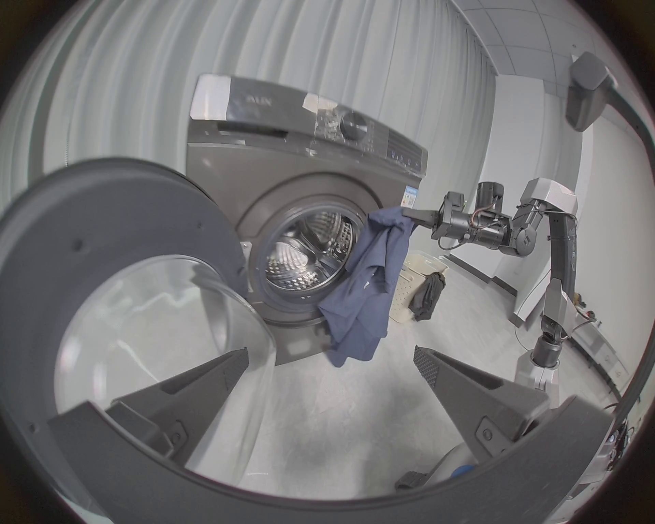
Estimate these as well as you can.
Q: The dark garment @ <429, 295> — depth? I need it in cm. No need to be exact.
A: 81 centimeters
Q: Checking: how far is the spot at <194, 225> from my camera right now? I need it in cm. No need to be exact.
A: 16 centimeters
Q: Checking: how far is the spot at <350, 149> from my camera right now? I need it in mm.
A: 330 millimeters
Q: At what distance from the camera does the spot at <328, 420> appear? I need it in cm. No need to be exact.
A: 48 centimeters
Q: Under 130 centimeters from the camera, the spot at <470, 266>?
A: no
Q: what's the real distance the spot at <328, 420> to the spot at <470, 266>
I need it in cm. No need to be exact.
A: 258 centimeters
